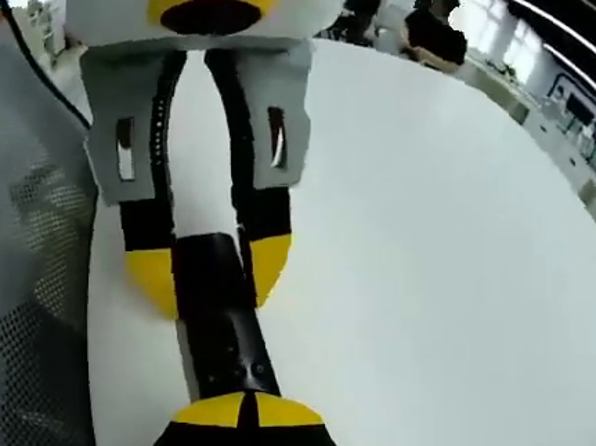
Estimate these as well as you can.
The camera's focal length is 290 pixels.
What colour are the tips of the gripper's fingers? The tips of the gripper's fingers are yellow.
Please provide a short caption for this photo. Gripper holding a dark object
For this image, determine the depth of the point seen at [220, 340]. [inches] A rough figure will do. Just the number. 5
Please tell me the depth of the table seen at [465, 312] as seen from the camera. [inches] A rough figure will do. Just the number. 8
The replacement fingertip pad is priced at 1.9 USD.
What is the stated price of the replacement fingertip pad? 1.9 USD
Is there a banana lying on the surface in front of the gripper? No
